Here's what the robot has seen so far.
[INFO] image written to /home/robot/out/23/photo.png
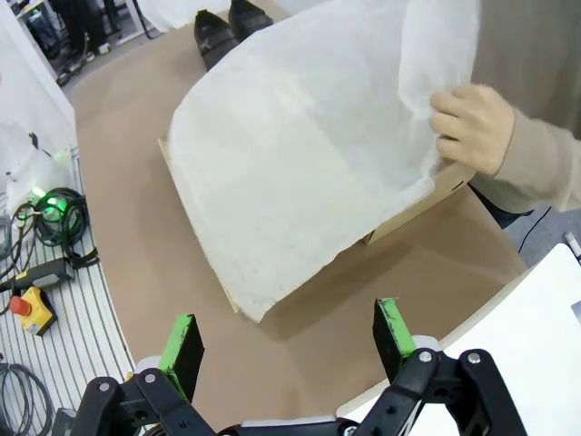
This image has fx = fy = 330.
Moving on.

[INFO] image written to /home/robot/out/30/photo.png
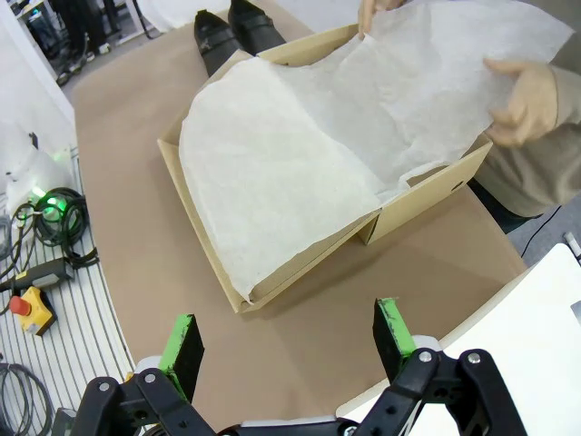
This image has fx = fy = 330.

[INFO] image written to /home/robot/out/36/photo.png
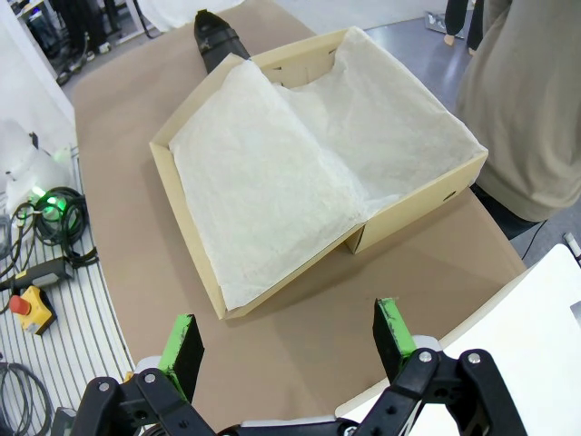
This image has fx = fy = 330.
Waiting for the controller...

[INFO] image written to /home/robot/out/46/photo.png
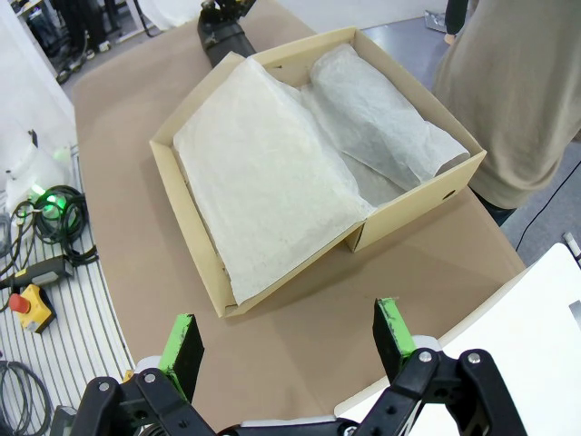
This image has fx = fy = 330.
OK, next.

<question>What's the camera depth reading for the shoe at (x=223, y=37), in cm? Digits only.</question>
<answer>57.6</answer>
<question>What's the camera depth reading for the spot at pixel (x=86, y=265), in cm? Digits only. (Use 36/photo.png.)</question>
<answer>62.5</answer>
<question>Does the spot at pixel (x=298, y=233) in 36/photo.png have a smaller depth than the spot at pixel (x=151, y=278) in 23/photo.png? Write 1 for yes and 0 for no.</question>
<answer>1</answer>
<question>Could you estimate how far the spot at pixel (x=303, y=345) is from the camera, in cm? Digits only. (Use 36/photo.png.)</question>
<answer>41.1</answer>
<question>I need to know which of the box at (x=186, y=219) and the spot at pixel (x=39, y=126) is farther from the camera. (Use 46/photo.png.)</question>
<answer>spot at pixel (x=39, y=126)</answer>
